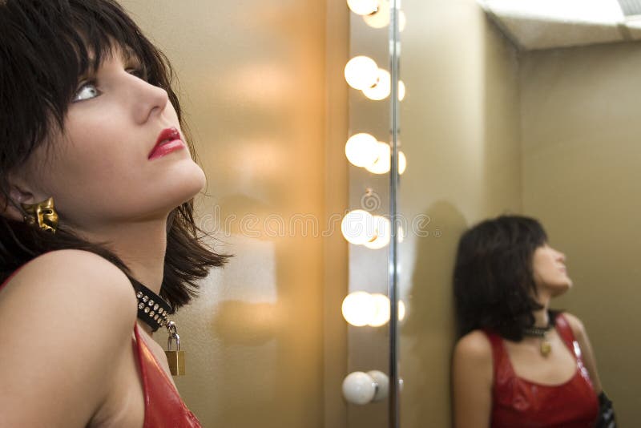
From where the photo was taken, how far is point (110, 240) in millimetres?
710

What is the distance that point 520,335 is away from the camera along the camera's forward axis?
55.6 inches

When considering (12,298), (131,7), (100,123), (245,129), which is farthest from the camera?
(245,129)

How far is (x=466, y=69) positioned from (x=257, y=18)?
46 cm

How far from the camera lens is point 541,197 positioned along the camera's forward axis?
1.40 meters

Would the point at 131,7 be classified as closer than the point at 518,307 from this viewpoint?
Yes

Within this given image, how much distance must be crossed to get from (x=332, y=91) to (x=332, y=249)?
0.35 metres

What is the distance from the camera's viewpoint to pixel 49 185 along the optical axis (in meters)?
0.67

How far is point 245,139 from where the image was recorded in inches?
49.9

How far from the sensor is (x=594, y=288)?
1.37 m

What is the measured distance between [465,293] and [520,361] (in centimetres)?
17

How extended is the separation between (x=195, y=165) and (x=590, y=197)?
922mm

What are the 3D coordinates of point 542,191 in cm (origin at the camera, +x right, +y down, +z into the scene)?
(45, -5, 140)

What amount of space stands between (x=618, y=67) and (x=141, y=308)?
1054 mm

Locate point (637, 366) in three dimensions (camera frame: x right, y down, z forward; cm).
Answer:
(62, 30, 136)

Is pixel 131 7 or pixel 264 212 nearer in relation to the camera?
pixel 131 7

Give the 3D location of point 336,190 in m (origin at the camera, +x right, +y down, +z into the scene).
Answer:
(0.03, -0.05, 1.54)

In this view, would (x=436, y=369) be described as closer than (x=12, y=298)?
No

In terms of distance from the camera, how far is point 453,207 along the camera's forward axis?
4.86 feet

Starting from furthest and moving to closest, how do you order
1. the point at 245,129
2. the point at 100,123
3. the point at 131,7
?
the point at 245,129 > the point at 131,7 > the point at 100,123

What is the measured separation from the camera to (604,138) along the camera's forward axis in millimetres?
1370

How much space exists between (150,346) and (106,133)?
0.77ft

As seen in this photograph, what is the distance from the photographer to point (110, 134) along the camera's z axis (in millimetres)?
668
